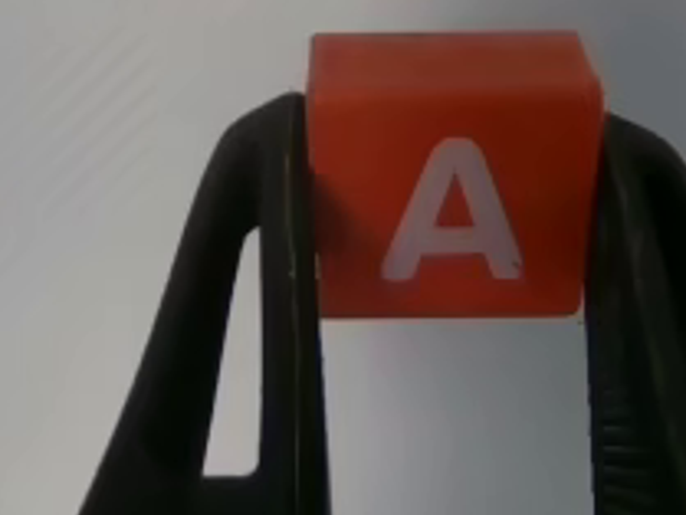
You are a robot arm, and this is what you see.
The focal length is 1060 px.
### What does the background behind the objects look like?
It is a plain, pale grey or white surface.

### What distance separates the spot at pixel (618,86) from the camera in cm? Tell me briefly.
Roughly 24.1 centimeters from the viewpoint.

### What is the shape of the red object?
A cube-like block

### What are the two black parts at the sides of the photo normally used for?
Gripping and holding objects

